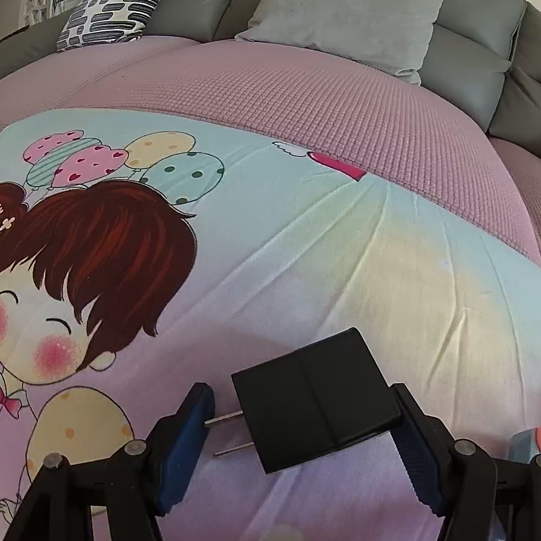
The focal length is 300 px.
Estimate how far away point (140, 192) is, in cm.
16.6
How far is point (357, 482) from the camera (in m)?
0.12
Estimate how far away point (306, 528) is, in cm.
10.4
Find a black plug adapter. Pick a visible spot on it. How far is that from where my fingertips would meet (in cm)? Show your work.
Where the fingertips would meet: at (296, 389), depth ≈ 13.1 cm
Black plug adapter: at (315, 399), depth ≈ 9.5 cm
Ahead = object depth - fingertip depth = 9.5 - 13.1 = -3.6 cm
Right of the fingertips ≈ 0.6 cm
Down from the fingertips ≈ -0.6 cm
Straight-line distance = √(ahead² + right² + down²) = √((-3.6)² + 0.6² + (-0.6)²) = 3.7 cm
